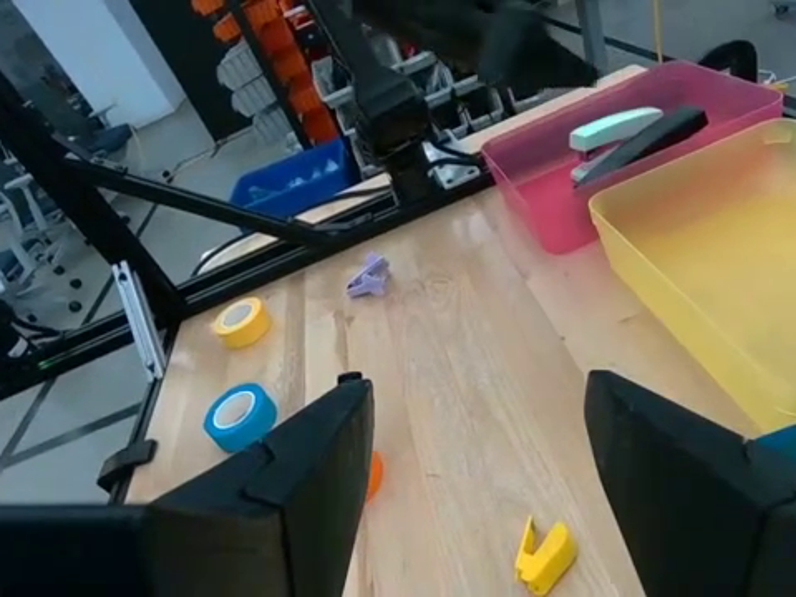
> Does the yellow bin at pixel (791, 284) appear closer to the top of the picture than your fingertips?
yes
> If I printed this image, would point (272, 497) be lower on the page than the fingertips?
yes
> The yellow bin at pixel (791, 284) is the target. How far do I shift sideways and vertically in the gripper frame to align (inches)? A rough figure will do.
right by 10 inches; down by 3 inches
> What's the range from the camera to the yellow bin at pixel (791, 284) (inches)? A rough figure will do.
roughly 16 inches
